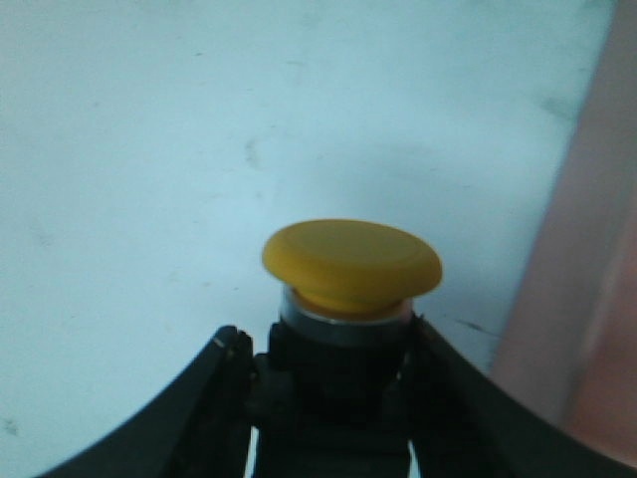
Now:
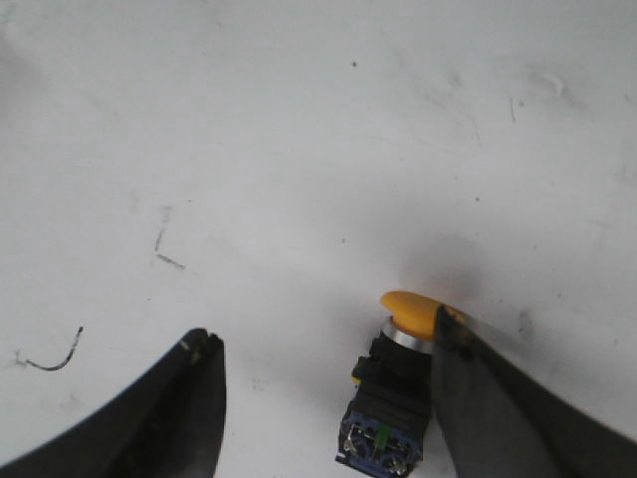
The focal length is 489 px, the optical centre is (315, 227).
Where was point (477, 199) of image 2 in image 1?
[203, 56]
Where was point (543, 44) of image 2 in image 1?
out of view
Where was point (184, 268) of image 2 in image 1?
out of view
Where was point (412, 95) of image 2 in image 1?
out of view
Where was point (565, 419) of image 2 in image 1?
on the gripper
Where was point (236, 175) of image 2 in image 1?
out of view
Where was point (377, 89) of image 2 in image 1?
out of view
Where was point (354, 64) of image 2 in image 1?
out of view
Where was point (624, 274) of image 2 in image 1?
[320, 104]
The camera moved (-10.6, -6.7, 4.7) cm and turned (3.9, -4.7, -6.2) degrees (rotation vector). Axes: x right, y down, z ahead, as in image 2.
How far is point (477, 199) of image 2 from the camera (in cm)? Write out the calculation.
In image 1: (203, 56)
Lens distortion: small
Corrected for the turn = (203, 56) rotated by (-3.9, 4.7, 6.2) degrees = (263, 86)
Disparity in x = 263 - 477 = -214 px
Pixels from centre = 263 - 315 = -52 px
Depth = (focal length * move right - pixels from centre * move ahead) / disparity = (489 * (-10.6) - (-52) * 4.7) / (-214) = (-5183.4 - (-244.4)) / (-214) = -4939 / (-214) = 23.1 cm
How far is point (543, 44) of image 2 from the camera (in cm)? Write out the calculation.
In image 1: out of view, so can't triangulate
Estimated depth ≈ 22.4 cm
